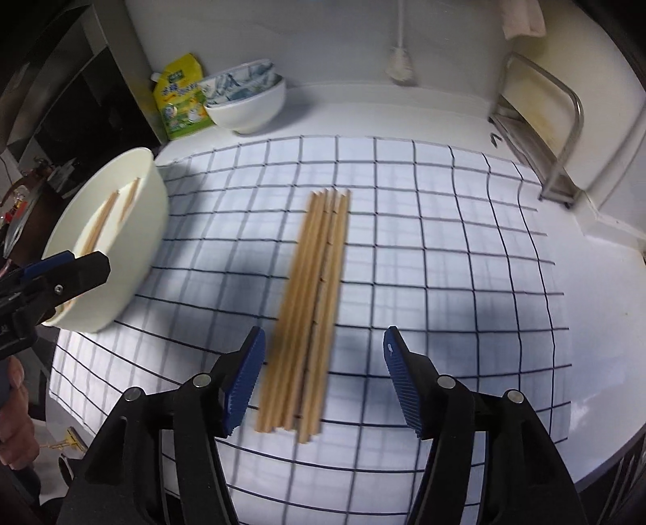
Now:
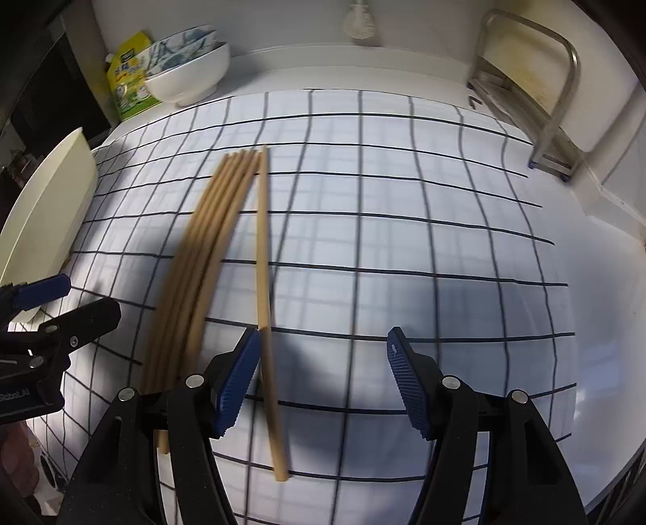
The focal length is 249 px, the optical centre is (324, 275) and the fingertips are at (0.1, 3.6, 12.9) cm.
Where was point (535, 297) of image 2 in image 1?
[540, 304]
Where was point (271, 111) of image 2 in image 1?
[341, 155]
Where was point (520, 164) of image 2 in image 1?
[532, 200]
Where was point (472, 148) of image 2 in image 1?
[496, 191]
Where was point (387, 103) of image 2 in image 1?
[433, 155]
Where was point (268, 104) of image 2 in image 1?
[338, 148]
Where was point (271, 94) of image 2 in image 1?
[341, 139]
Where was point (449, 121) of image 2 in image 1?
[479, 170]
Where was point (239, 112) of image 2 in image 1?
[312, 152]
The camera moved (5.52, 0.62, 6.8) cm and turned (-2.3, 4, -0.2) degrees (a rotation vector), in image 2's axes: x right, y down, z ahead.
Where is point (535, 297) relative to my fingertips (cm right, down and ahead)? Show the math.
Same point in image 1: (540, 304)
Lens distortion: too large to triangulate
Depth ≈ 12.5 cm
Right of the camera ≈ 14.6 cm
Down from the camera ≈ 1.5 cm
Offset = (right, down, depth) - fingertips = (14.6, 1.5, 12.5) - (0.1, 3.6, 12.9) = (14.5, -2.1, -0.4) cm
Would closing now pinch that exact spot? no
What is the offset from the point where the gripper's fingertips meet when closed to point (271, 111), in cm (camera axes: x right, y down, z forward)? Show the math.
Same point in image 1: (341, 155)
Lens distortion: too large to triangulate
Depth ≈ 20.4 cm
Right of the camera ≈ -5.3 cm
Down from the camera ≈ -16.3 cm
Offset = (right, down, depth) - fingertips = (-5.3, -16.3, 20.4) - (0.1, 3.6, 12.9) = (-5.4, -19.9, 7.5) cm
Would closing now pinch that exact spot? no
